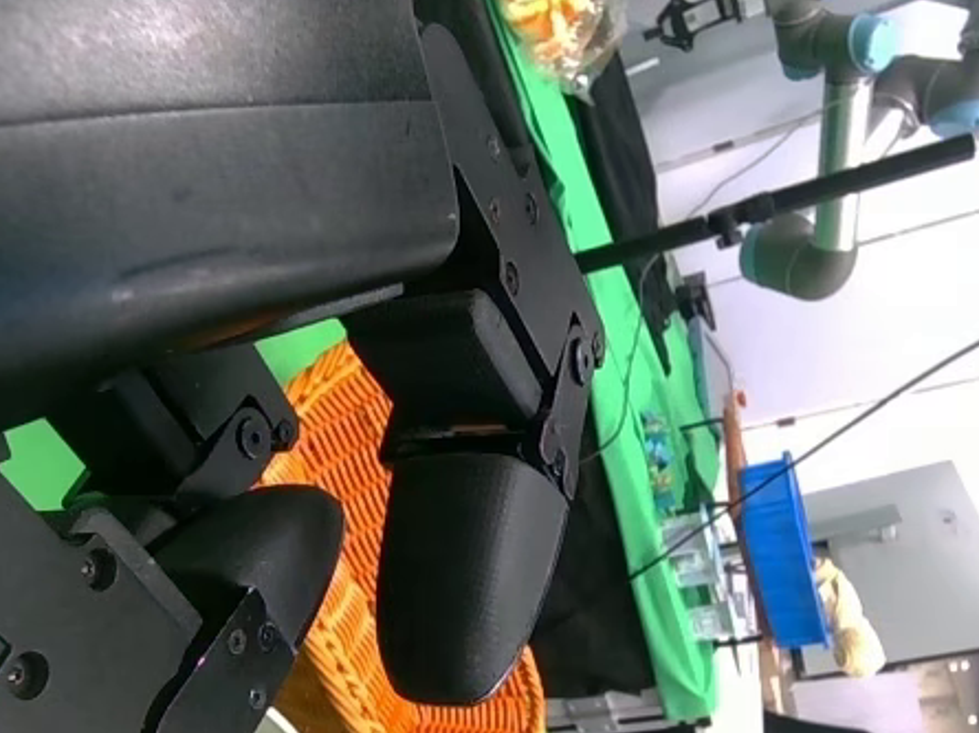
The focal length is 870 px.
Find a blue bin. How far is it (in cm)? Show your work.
Location: (775, 516)
Endpoints: (761, 464), (799, 645)
Size in pixels = sqrt((799 - 761)**2 + (645 - 464)**2) = 185 px
Actual size ~ 26.0 cm
Depth = focal length * actual size / size in pixels = 870 * 26.0 / 185 = 122.3 cm
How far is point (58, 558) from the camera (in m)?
0.082
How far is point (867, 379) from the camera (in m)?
2.135
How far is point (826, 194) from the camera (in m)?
0.830
